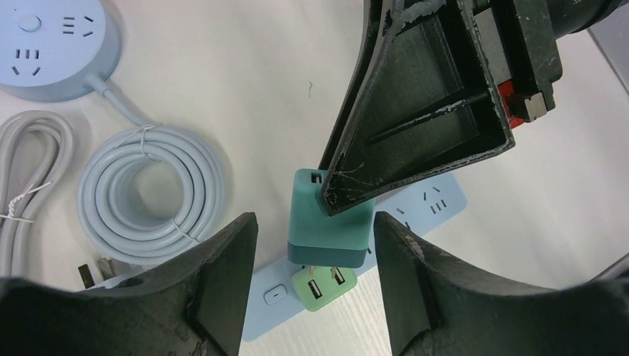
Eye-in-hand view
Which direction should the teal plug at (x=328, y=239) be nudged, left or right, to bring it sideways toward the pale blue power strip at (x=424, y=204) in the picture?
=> right
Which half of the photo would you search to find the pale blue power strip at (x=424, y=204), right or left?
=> right
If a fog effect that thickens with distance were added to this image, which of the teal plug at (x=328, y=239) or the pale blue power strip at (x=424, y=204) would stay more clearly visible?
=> the teal plug
